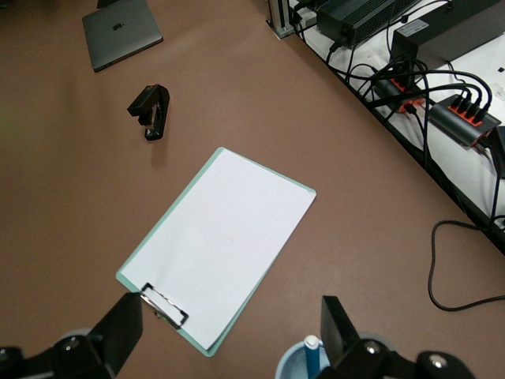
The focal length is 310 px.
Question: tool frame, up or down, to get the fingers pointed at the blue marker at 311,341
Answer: In the gripper frame, the vertical direction toward the blue marker at 311,341 is down.

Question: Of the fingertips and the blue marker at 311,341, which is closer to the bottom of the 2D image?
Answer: The blue marker at 311,341 is nearer the bottom of the 2D image than the fingertips.

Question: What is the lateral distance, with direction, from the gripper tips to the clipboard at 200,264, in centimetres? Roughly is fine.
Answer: Roughly 7 centimetres to the left for the clipboard at 200,264.

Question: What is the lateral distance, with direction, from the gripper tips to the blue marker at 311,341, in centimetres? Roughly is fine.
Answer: Roughly 7 centimetres to the right for the blue marker at 311,341.

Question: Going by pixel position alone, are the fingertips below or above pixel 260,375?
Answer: The fingertips appear above pixel 260,375 in the camera image.

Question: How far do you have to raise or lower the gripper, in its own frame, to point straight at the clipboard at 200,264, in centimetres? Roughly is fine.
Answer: The gripper's vertical error to the clipboard at 200,264, expressed in its own frame, is 10 centimetres down.

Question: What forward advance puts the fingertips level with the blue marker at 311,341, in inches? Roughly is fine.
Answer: The blue marker at 311,341 is 5 inches ahead.

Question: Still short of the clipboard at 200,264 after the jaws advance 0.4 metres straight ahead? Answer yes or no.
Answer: No.

